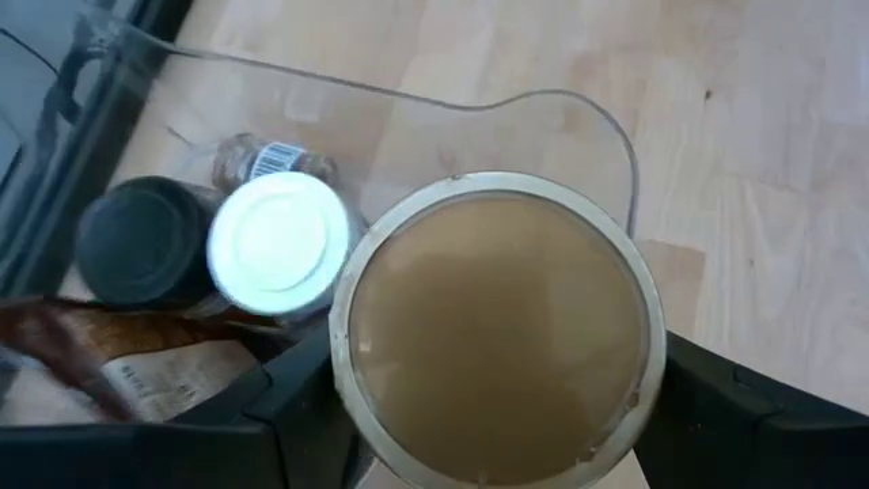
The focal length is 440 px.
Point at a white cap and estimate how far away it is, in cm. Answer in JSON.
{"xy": [277, 243], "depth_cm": 13.3}
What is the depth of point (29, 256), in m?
0.245
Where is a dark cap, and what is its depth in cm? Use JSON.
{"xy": [141, 245], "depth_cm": 14.1}
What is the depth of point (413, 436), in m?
0.073
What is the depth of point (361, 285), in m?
0.080
